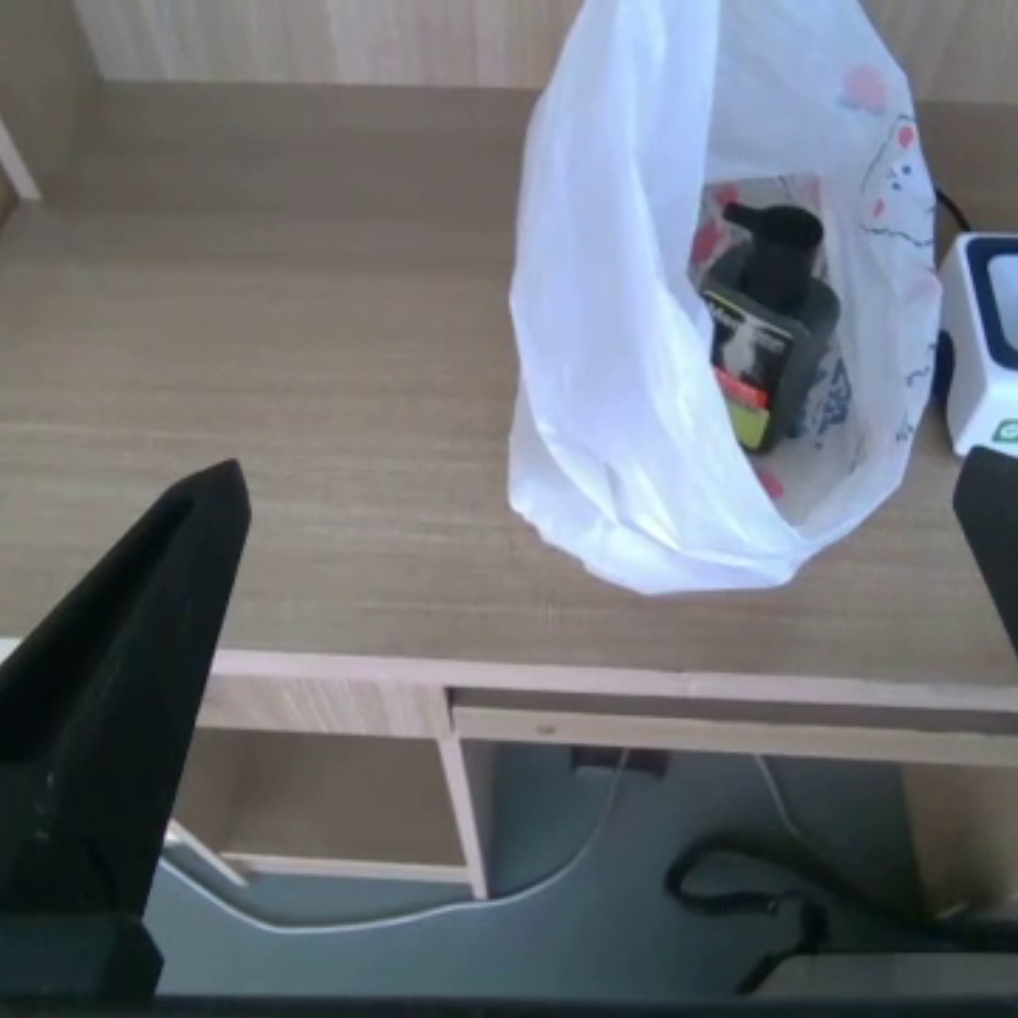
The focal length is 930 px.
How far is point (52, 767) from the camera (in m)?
0.078
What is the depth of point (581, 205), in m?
0.390
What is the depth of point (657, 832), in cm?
104.8
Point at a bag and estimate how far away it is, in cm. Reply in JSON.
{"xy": [629, 482], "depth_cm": 38.2}
